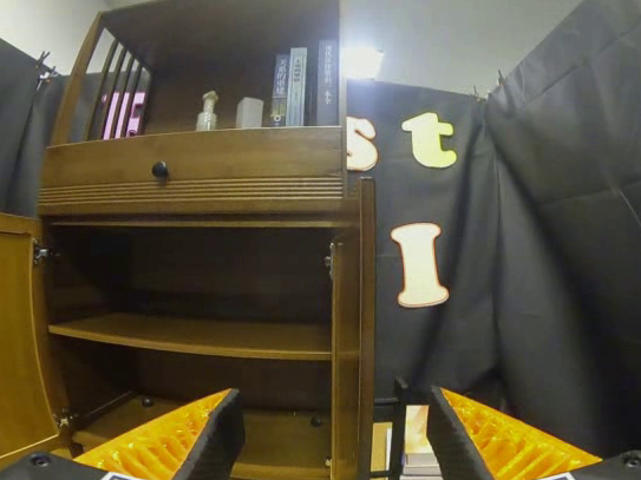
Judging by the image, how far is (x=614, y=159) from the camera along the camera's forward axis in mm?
645

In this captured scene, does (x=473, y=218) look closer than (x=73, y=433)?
No

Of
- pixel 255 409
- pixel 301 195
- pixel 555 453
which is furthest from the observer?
pixel 255 409

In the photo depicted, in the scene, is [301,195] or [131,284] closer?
[301,195]

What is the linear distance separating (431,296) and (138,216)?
3.316 ft

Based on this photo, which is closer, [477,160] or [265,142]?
[265,142]

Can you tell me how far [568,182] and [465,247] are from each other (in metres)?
0.52

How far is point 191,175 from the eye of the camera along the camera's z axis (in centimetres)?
55.5

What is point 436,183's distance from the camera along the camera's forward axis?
4.407 ft

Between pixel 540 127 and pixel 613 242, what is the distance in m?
0.52

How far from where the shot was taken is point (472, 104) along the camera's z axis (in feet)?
4.79

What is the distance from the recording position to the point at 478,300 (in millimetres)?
1245

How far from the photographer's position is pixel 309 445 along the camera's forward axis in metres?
0.69

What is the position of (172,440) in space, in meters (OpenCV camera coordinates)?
(-0.049, 0.075, 0.101)

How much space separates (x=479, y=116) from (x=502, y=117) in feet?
0.65

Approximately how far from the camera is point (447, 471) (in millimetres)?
103

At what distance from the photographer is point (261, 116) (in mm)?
861

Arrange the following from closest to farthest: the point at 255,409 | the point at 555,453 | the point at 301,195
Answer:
the point at 555,453
the point at 301,195
the point at 255,409

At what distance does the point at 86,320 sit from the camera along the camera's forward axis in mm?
669

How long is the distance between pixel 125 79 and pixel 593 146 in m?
1.22

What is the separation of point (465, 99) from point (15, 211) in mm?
1926

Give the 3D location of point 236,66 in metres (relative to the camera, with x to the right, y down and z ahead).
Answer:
(-0.244, -0.557, 0.953)

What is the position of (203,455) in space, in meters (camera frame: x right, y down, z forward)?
(-0.037, 0.076, 0.096)
